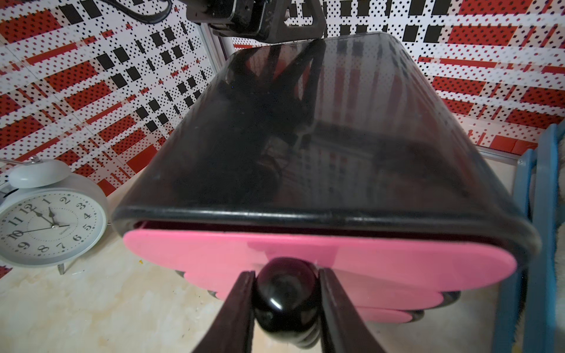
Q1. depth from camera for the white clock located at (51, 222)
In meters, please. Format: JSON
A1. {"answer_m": 0.260}

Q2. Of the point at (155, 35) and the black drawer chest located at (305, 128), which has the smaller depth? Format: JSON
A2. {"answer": "black drawer chest located at (305, 128)"}

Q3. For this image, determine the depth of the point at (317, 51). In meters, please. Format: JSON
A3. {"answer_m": 0.176}

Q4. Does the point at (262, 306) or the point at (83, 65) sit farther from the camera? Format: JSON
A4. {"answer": "point at (83, 65)"}

